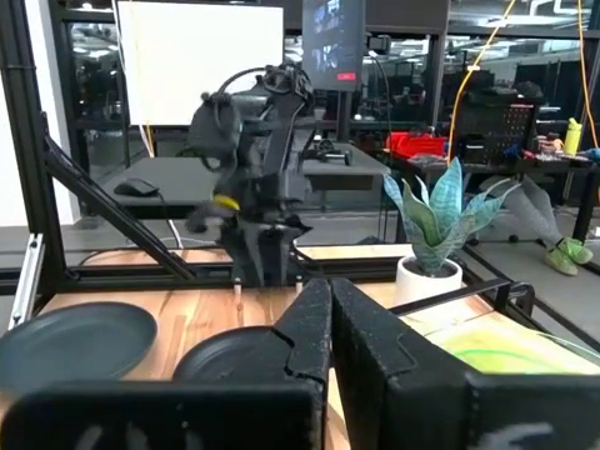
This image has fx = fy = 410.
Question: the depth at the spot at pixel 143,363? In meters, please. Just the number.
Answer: 0.51

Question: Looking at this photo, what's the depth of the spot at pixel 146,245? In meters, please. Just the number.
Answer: 0.69

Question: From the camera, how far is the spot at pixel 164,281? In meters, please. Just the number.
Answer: 0.70

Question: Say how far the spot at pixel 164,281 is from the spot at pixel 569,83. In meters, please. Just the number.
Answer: 4.23

